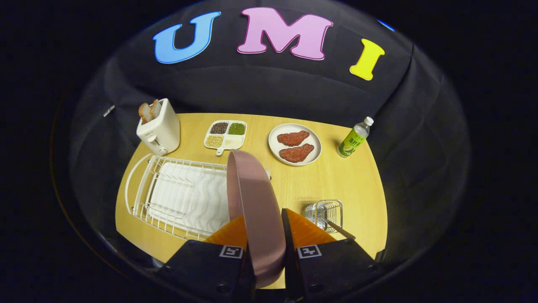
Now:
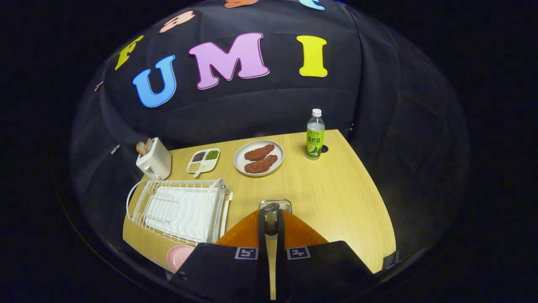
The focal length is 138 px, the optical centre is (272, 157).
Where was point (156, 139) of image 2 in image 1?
[165, 100]
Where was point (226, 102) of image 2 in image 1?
[265, 73]
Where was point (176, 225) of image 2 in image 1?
[196, 217]
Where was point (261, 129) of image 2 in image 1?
[290, 109]
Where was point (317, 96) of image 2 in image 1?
[355, 95]
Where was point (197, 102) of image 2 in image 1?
[229, 66]
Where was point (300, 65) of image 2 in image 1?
[353, 62]
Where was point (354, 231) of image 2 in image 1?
[365, 229]
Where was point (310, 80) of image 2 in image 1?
[355, 79]
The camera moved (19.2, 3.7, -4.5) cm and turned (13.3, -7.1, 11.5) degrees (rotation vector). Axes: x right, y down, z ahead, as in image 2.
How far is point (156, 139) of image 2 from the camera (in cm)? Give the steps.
Match in image 1: (165, 100)
Lens distortion: too large to triangulate
Depth ≈ 52.5 cm
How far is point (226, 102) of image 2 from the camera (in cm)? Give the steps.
Match in image 1: (265, 73)
Lens distortion: too large to triangulate
Depth ≈ 59.4 cm
